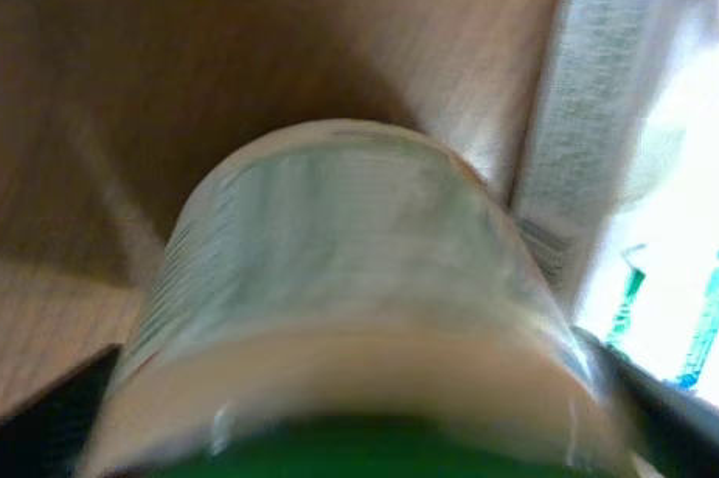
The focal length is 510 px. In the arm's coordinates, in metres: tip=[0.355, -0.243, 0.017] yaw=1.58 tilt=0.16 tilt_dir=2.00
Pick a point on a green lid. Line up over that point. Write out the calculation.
Green lid: at (339, 450)
Spot straight below the gripper: (317, 300)
Offset right in the image ≈ -0.004 m
Offset up in the image ≈ 0.023 m, after correcting for the viewing angle (in raw pixels, the point is below the landing spot)
Image right, in the arm's axes = (cos(yaw), sin(yaw)) = (cos(1.58), sin(1.58)) = (-0.009, 1.000)
Image up, in the arm's axes = (-sin(yaw), cos(yaw)) = (-1.000, -0.009)
Move = offset right × image right + offset up × image up = -0.004 × (-0.009, 1.000) + 0.023 × (-1.000, -0.009) = (-0.023, -0.004) m
Goal = tip + move = (0.355, -0.243) + (-0.023, -0.004) = (0.332, -0.247) m
Length of the move = √((-0.023)² + (-0.004)²) = 0.023 m
Already lined up (within 0.02 m)? 0.023 ≥ 0.02, so no
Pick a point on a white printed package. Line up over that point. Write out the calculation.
White printed package: at (649, 138)
Spot straight below the gripper: (317, 300)
Offset right in the image ≈ 0.058 m
Offset up in the image ≈ 0.044 m
Image right, in the arm's axes = (cos(yaw), sin(yaw)) = (cos(1.58), sin(1.58)) = (-0.009, 1.000)
Image up, in the arm's axes = (-sin(yaw), cos(yaw)) = (-1.000, -0.009)
Move = offset right × image right + offset up × image up = 0.058 × (-0.009, 1.000) + 0.044 × (-1.000, -0.009) = (-0.045, 0.058) m
Goal = tip + move = (0.355, -0.243) + (-0.045, 0.058) = (0.310, -0.185) m
Length of the move = √((-0.045)² + 0.058²) = 0.073 m
Already lined up (within 0.02 m)? 0.073 ≥ 0.02, so no
